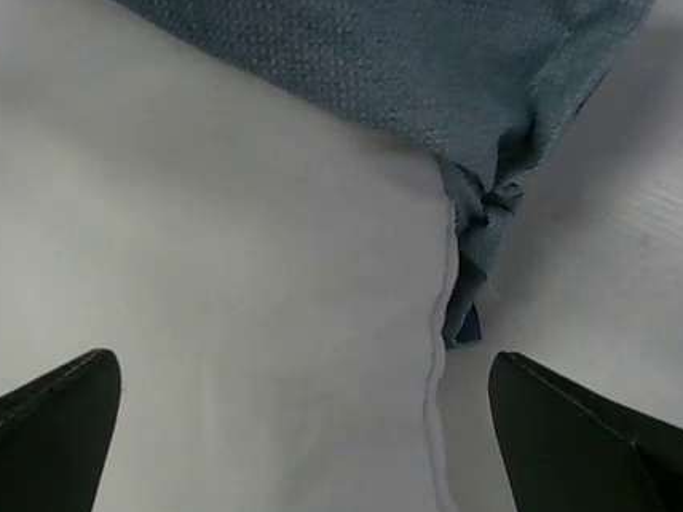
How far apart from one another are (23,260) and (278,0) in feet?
0.52

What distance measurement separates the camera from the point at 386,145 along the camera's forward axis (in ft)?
0.75

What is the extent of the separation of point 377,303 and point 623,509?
15.4 cm

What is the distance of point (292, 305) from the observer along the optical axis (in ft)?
0.76

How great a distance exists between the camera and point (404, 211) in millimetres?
236

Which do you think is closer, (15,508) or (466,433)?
(15,508)

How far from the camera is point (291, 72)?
20.7 cm

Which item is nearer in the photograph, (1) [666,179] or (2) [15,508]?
(2) [15,508]

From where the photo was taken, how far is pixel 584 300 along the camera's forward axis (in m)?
0.31

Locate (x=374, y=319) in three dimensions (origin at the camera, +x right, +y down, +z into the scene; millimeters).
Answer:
(12, 24, 237)

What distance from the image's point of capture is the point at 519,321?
32.9 cm

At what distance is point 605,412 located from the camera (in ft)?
0.34

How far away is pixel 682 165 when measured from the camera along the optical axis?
11.70 inches

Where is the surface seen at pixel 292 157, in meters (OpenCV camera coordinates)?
(-0.018, -0.035, 0.225)

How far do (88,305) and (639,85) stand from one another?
0.27 meters

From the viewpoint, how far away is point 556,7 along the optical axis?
0.26m

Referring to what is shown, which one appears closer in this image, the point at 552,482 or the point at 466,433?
the point at 552,482

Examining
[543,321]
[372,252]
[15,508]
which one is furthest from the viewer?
[543,321]

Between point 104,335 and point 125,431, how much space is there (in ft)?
0.13

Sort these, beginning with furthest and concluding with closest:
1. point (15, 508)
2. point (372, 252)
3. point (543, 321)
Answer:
point (543, 321) → point (372, 252) → point (15, 508)

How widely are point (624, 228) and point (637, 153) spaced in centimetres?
3.6

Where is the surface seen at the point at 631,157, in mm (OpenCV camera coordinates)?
(138, -47, 308)

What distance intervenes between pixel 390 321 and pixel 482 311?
0.377ft
